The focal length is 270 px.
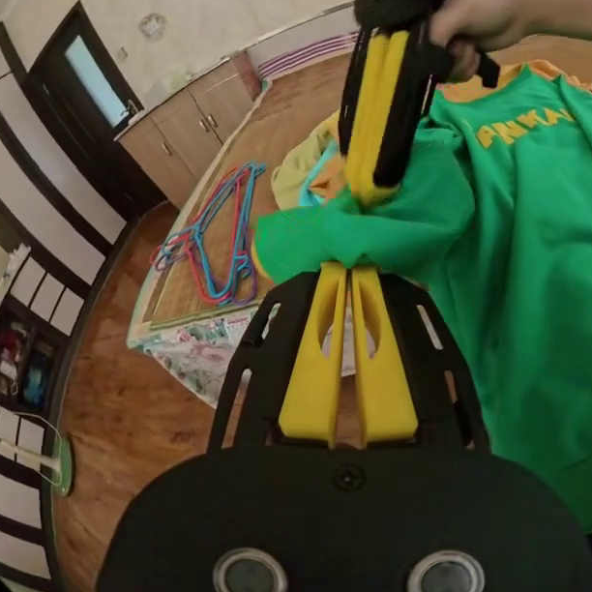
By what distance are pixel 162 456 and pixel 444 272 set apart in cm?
131.0

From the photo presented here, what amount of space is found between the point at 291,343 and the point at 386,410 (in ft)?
0.117

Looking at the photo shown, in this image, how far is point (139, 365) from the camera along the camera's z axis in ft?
4.683

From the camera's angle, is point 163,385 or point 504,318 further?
point 163,385

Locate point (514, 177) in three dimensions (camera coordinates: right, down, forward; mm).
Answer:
(226, -123, 205)

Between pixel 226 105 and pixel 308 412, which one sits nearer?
pixel 308 412

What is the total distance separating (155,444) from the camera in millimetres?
1085

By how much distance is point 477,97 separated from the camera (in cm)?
36.3

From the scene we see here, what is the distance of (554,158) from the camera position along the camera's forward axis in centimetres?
19.3

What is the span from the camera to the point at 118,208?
8.369ft

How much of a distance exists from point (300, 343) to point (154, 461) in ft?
4.503

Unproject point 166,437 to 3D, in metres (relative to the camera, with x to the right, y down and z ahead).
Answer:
(-0.588, 0.618, 1.067)

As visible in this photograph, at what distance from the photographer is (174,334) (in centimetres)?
46.9

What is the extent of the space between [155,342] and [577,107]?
0.855m

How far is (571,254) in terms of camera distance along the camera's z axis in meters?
0.151

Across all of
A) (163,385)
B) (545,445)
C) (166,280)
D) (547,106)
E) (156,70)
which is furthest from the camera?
(156,70)

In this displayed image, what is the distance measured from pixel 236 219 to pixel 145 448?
1203 mm

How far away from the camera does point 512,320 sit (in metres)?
0.166

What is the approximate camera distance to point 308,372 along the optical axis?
79 millimetres

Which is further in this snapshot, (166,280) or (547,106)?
(166,280)

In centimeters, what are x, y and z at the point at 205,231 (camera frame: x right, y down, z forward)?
(-21.1, -14.1, 60.4)

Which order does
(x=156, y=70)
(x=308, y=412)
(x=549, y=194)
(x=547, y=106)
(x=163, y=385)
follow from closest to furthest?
(x=308, y=412) → (x=549, y=194) → (x=547, y=106) → (x=163, y=385) → (x=156, y=70)
